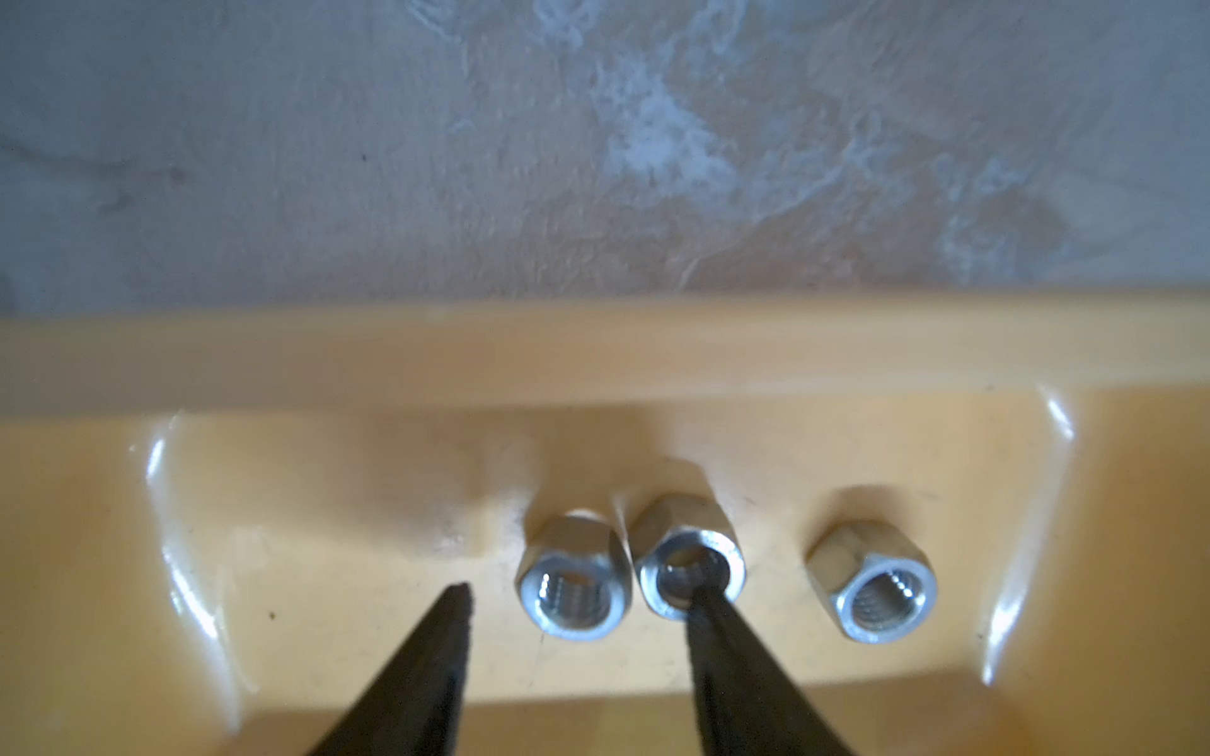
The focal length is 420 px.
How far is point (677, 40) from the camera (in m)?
0.07
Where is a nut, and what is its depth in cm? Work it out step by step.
Pixel: (867, 568)
Endpoints: (841, 525), (907, 634)
Apparent size = sqrt((907 - 841)^2 + (634 - 525)^2) = 127 px
Physical size: about 2.8 cm
Depth = focal length * physical size / apparent size = 420 * 2.8 / 127 = 9.3 cm
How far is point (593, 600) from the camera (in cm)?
9.3
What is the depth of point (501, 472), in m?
0.09
